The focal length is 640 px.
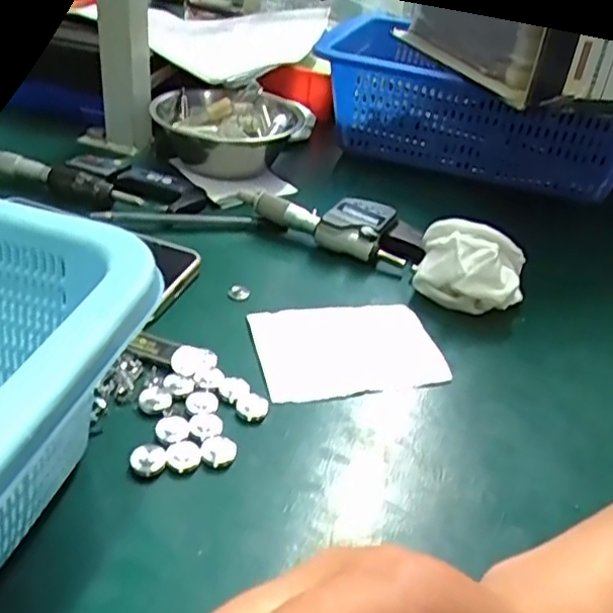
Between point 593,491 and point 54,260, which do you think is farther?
point 593,491

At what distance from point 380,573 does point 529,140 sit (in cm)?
47.8

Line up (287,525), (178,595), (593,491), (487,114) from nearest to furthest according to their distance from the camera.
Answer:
(178,595) → (287,525) → (593,491) → (487,114)

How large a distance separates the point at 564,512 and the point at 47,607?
222 mm

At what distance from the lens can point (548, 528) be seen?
0.284m

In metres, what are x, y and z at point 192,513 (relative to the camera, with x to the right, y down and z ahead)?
(-0.049, 0.089, 0.273)

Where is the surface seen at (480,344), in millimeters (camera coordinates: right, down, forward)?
(108, 23, 393)

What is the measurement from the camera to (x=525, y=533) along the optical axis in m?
0.280

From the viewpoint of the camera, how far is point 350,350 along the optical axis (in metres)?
0.376

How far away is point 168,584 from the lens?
9.69 inches

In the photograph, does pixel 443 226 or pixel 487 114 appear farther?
pixel 487 114

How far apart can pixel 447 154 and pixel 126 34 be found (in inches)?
11.34

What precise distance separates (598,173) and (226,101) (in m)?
0.326

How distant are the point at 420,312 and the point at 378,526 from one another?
165 mm

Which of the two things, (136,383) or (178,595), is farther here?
(136,383)

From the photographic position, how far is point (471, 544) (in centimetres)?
27.4

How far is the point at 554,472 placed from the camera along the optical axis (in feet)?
1.024

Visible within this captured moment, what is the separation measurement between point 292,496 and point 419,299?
180 millimetres

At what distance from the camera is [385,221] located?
1.505 ft

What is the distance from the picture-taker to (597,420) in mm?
350

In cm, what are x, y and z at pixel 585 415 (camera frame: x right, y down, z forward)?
(15.5, 6.0, 35.2)

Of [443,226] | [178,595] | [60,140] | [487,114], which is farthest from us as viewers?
[60,140]

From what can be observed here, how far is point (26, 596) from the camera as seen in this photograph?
0.236m
